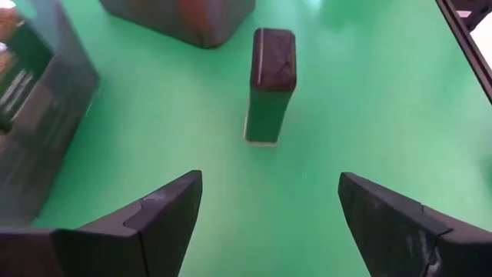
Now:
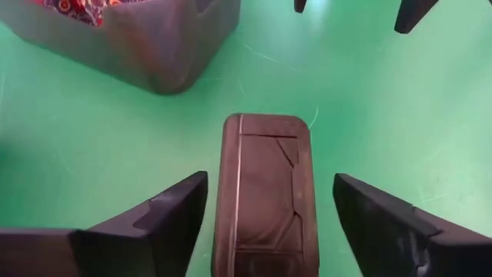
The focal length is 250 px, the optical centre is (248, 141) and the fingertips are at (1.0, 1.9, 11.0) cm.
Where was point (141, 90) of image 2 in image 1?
[189, 46]
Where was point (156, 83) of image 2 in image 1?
[201, 37]
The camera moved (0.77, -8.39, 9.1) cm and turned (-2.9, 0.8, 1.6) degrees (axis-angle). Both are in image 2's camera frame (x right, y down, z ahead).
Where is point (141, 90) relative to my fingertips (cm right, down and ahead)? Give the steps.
Match in image 1: (189, 46)
Lens distortion: small
Without the rotation = (189, 46) rotated by (2.9, -0.8, -1.6) degrees = (181, 33)
Parallax in y = 33 − 90 = -57 px
Pixels from centre = 33 − 141 = -108 px
Depth = (focal length × move down − pixels from centre × move ahead) / parallax = (250 × (-8.39) − (-108) × 9.1) / (-57) = (-2097.5 − (-982.8)) / (-57) = -1114.7 / (-57) = 19.6 cm
Right of the camera = (x − centre x) × depth / focal length = (141 − 248) × 19.6 / 250 = -8.4 cm
Down from the camera = (y − centre y) × depth / focal length = (90 − 141) × 19.6 / 250 = -4.0 cm
Offset = (right, down, depth) − fingertips = (-8.4, -4.0, 19.6) − (1.0, 1.9, 11.0) = (-9.4, -5.9, 8.6) cm
Is that point where the fingertips would close? no
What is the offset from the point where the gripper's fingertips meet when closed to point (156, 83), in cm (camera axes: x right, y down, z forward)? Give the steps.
Match in image 1: (201, 37)
Lens distortion: small
Without the rotation = (201, 37) rotated by (2.9, -0.8, -1.6) degrees = (193, 23)
Parallax in y = 23 − 83 = -60 px
Pixels from centre = 23 − 141 = -118 px
Depth = (focal length × move down − pixels from centre × move ahead) / parallax = (250 × (-8.39) − (-118) × 9.1) / (-60) = (-2097.5 − (-1073.8)) / (-60) = -1023.7 / (-60) = 17.1 cm
Right of the camera = (x − centre x) × depth / focal length = (156 − 248) × 17.1 / 250 = -6.3 cm
Down from the camera = (y − centre y) × depth / focal length = (83 − 141) × 17.1 / 250 = -4.0 cm
Offset = (right, down, depth) − fingertips = (-6.3, -4.0, 17.1) − (1.0, 1.9, 11.0) = (-7.3, -5.9, 6.1) cm
Is that point where the fingertips would close? no
